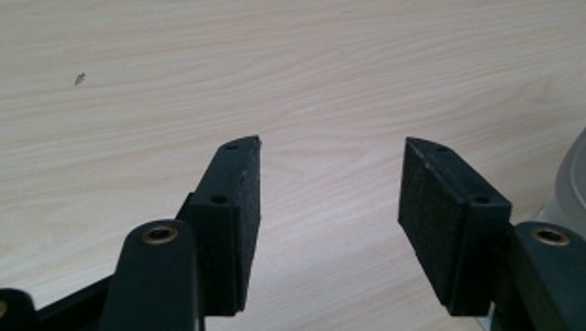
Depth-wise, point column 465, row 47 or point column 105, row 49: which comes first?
point column 105, row 49
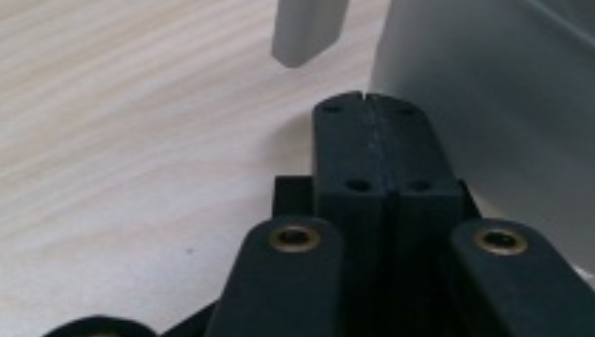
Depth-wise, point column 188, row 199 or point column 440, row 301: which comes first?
point column 440, row 301
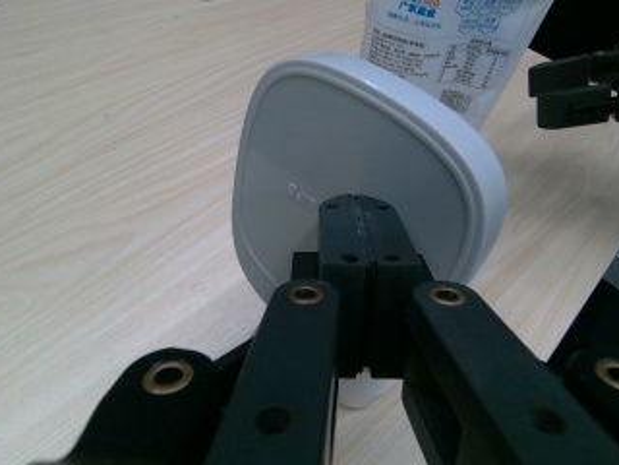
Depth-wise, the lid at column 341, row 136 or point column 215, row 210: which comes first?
lid at column 341, row 136
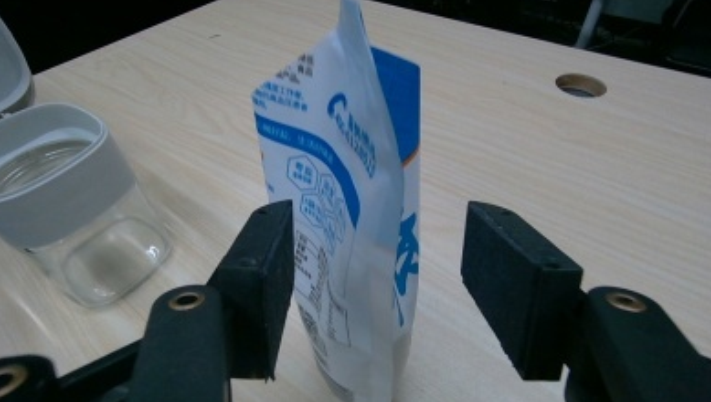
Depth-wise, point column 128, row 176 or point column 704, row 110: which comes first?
point column 128, row 176
